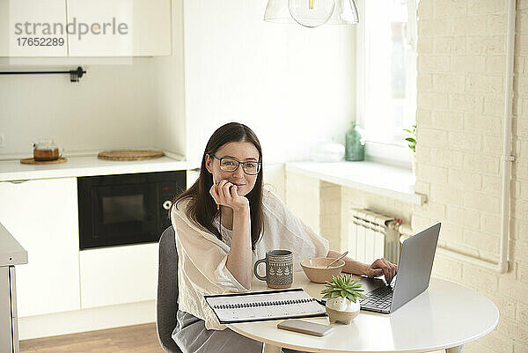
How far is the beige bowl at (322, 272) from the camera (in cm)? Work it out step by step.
Edge pixels: (300, 265), (343, 267)
Real size ≈ 13.6 cm
Size in pixels = √((343 - 300)² + (267 - 265)²) = 43 px
Focal length ≈ 710 px
Depth = focal length × real size / size in pixels = 710 × 13.6 / 43 = 224.6 cm
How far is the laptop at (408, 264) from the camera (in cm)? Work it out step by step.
Edge pixels: (440, 222), (372, 312)
Real size ≈ 32.3 cm
Size in pixels = √((440 - 372)² + (312 - 222)²) = 113 px
Depth = focal length × real size / size in pixels = 710 × 32.3 / 113 = 202.9 cm
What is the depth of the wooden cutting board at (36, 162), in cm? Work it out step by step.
Edge pixels: (19, 161), (67, 160)
Real size ≈ 27.4 cm
Size in pixels = √((67 - 19)² + (161 - 160)²) = 48 px
Depth = focal length × real size / size in pixels = 710 × 27.4 / 48 = 405.3 cm
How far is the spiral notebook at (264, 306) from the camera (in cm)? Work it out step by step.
Edge pixels: (210, 310), (320, 301)
Real size ≈ 31.0 cm
Size in pixels = √((320 - 210)² + (310 - 301)²) = 110 px
Depth = focal length × real size / size in pixels = 710 × 31.0 / 110 = 200.1 cm
